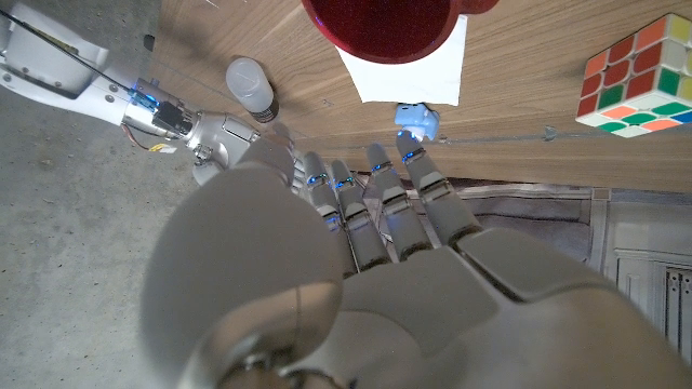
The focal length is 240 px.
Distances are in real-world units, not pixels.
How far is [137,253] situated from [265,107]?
51.3 cm

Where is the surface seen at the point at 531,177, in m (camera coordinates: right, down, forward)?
(0.446, -0.053, 0.567)

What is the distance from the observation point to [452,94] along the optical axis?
334mm

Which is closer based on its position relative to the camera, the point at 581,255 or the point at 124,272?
the point at 581,255

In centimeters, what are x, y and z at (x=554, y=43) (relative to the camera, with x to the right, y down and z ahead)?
(19.5, -13.4, 22.1)

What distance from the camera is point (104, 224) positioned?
562 mm

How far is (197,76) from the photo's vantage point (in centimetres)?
48.1

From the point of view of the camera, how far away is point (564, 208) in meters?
0.547

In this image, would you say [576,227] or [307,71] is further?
[576,227]

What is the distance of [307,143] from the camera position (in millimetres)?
788

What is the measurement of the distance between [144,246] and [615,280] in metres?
1.056

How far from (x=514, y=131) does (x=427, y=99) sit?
155 millimetres

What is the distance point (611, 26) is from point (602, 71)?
0.103 feet

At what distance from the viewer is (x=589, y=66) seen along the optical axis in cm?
22.0

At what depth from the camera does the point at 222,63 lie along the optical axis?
41.5 cm

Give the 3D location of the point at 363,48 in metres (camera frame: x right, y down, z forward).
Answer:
(0.015, -0.100, 0.171)

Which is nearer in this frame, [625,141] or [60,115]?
[625,141]

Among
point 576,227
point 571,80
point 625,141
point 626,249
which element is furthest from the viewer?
point 576,227

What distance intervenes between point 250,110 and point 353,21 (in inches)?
11.60

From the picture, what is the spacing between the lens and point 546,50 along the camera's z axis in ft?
0.755

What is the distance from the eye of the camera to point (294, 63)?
356 millimetres

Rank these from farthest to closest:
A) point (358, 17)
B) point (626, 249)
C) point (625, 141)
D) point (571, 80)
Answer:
point (626, 249) > point (625, 141) > point (571, 80) > point (358, 17)

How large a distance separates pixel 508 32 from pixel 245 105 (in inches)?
14.00
